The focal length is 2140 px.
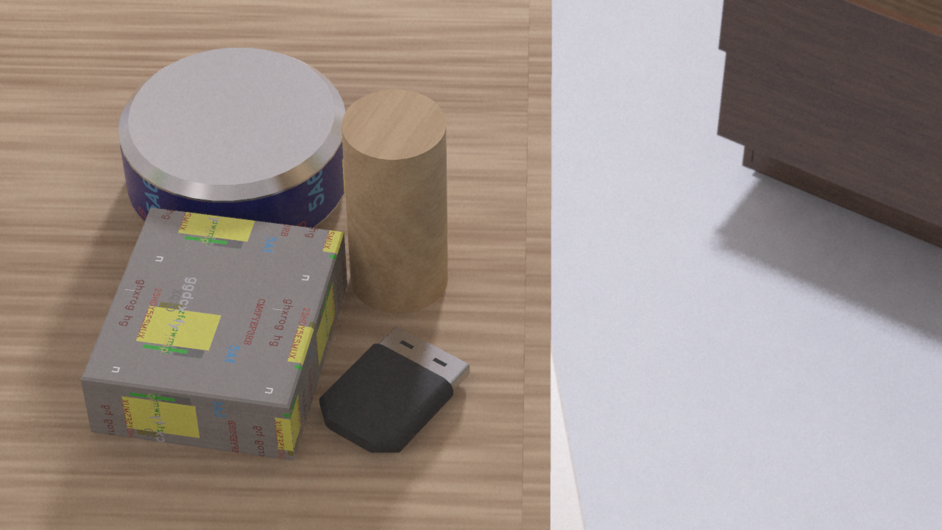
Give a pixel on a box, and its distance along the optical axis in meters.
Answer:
(217,334), 0.729 meters

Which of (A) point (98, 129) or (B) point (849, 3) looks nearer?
(A) point (98, 129)

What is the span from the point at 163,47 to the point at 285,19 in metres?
0.053

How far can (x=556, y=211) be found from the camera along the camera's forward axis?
9.138 feet

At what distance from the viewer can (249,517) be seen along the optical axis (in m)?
0.711

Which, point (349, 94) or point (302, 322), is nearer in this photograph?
point (302, 322)

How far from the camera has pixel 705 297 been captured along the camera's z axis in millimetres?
2678

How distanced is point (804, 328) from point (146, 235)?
1953mm

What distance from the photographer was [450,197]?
32.19 inches

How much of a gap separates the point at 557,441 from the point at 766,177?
1.562 metres

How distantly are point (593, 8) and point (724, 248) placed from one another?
50.8cm

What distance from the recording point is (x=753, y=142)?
2.613 meters

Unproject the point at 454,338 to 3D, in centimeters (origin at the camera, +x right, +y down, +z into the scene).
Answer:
(-0.6, 2.6, 76.7)

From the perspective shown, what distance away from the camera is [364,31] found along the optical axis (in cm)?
88.7

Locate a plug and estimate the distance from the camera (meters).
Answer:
(391, 391), 0.737 meters

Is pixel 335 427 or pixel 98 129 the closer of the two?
pixel 335 427

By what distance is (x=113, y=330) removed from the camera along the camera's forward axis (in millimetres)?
731

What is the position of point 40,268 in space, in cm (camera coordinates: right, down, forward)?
(-15.9, 0.1, 79.1)

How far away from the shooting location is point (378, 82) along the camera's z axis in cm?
86.4
